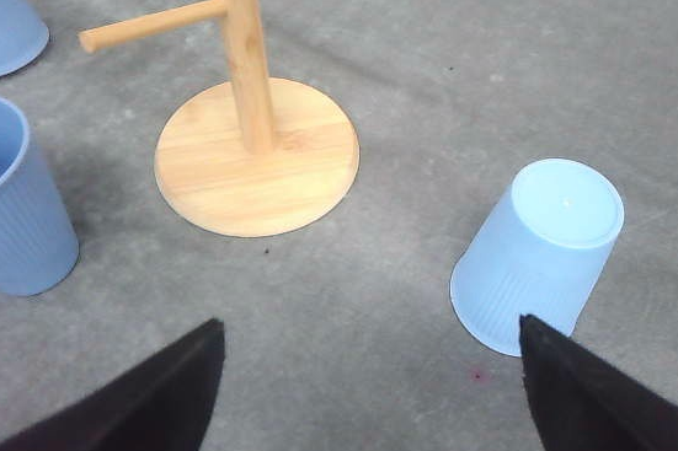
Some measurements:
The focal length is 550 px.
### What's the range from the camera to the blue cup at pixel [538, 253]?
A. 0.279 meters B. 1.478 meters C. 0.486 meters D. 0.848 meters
A

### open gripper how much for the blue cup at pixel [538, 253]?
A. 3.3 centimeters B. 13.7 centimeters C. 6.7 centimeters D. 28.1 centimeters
C

